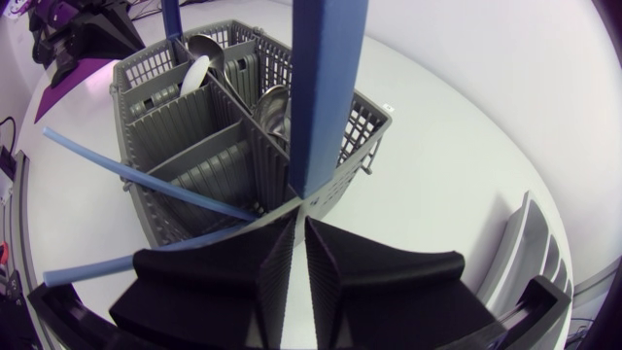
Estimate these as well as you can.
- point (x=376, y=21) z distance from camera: 49.0 cm
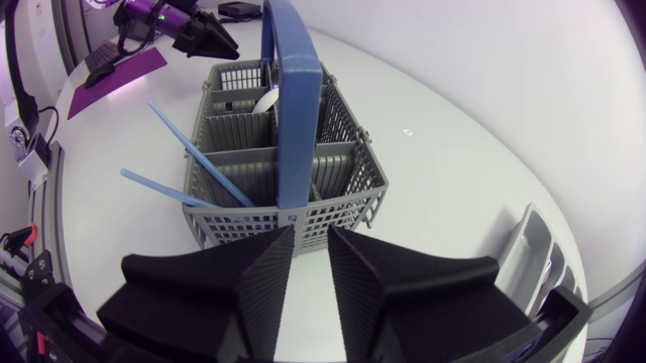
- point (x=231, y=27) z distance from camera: 73.2 cm
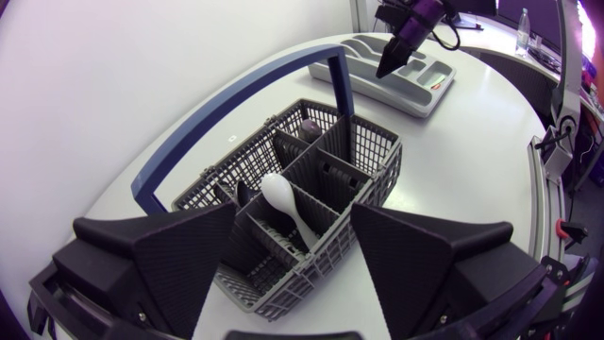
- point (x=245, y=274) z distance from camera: 23.6 cm
